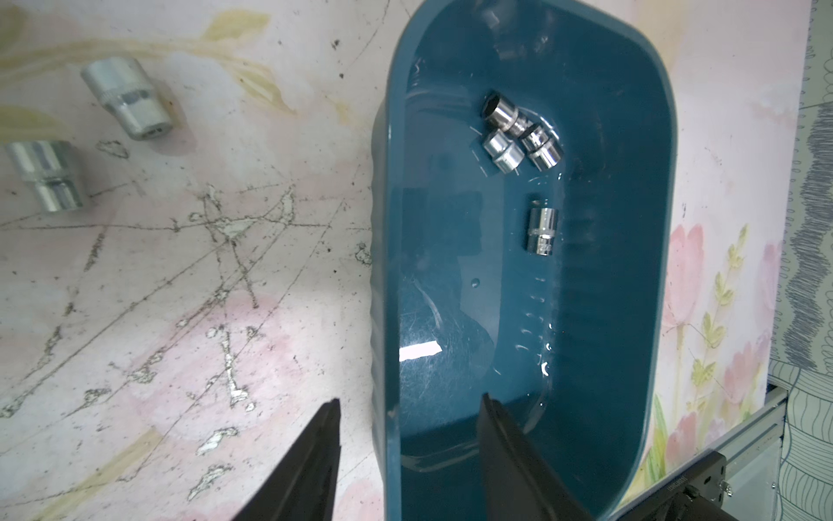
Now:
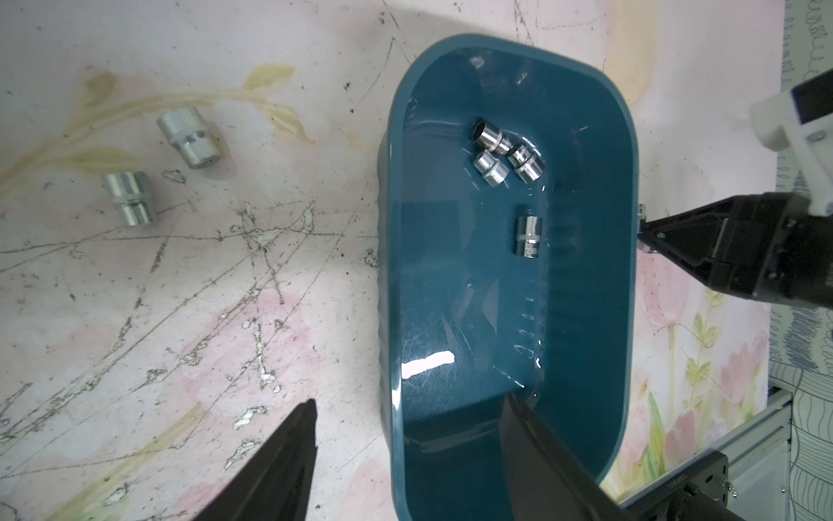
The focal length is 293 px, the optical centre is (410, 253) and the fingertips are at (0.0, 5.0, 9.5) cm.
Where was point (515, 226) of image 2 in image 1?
[527, 219]
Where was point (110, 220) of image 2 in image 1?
[26, 204]
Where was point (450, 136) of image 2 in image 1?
[457, 112]
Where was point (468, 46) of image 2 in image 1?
out of view
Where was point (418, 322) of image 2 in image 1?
[417, 327]
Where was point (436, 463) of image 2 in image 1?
[433, 481]
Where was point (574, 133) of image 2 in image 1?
[597, 114]
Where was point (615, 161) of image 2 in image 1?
[648, 142]
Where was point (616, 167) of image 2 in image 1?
[648, 152]
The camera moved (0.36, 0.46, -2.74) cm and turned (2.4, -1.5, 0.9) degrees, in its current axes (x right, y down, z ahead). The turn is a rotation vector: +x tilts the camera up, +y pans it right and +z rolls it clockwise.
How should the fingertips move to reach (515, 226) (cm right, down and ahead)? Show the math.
Match in image 1: (527, 219)
Lens distortion: small
Without the rotation = (527, 219) rotated by (-2.4, 1.5, -0.9) degrees = (535, 229)
Parallax in x = 535 − 515 = 20 px
Pixels from centre = 535 − 410 = 125 px
Depth = (focal length × move right − pixels from centre × move ahead) ÷ parallax = (293 × 0.36 − 125 × (-2.74)) ÷ 20 = (105.48 − (-342.5)) ÷ 20 = 447.98 ÷ 20 = 22.4 cm
Right of the camera = (x − centre x) × depth ÷ focal length = (515 − 410) × 22.4 ÷ 293 = 8.0 cm
Down from the camera = (y − centre y) × depth ÷ focal length = (226 − 253) × 22.4 ÷ 293 = -2.1 cm
Offset = (right, down, depth) − fingertips = (8.0, -2.1, 22.4) − (0.0, 5.0, 9.5) = (8.0, -7.1, 12.9) cm
Between the fingers? no
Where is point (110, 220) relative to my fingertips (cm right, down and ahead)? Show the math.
Match in image 1: (26, 204)
Lens distortion: small
Without the rotation = (26, 204) rotated by (-2.4, 1.5, -0.9) degrees = (48, 224)
Parallax in x = 48 − 110 = -62 px
Pixels from centre = 48 − 410 = -362 px
Depth = (focal length × move right − pixels from centre × move ahead) ÷ parallax = (293 × 0.36 − (-362) × (-2.74)) ÷ (-62) = (105.48 − 991.88) ÷ (-62) = -886.4 ÷ (-62) = 14.3 cm
Right of the camera = (x − centre x) × depth ÷ focal length = (110 − 410) × 14.3 ÷ 293 = -14.6 cm
Down from the camera = (y − centre y) × depth ÷ focal length = (220 − 253) × 14.3 ÷ 293 = -1.6 cm
Offset = (right, down, depth) − fingertips = (-14.6, -1.6, 14.3) − (0.0, 5.0, 9.5) = (-14.6, -6.6, 4.8) cm
Between the fingers? no
